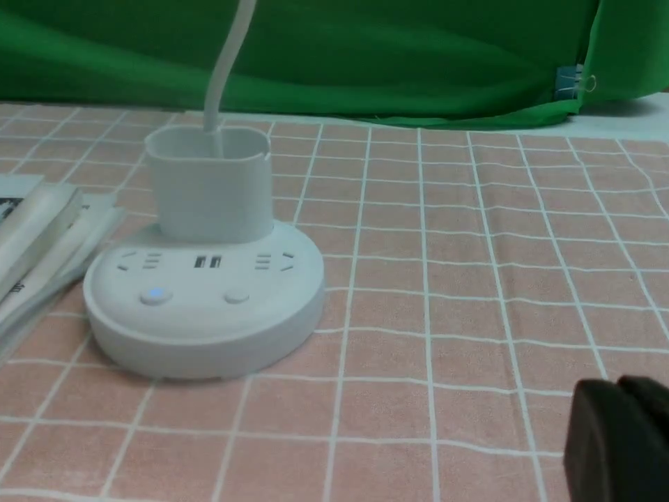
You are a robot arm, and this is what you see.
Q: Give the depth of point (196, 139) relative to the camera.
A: Maybe 15.0 inches.
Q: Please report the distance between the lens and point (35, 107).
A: Roughly 25.5 inches.
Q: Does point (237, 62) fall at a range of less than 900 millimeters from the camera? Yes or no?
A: Yes
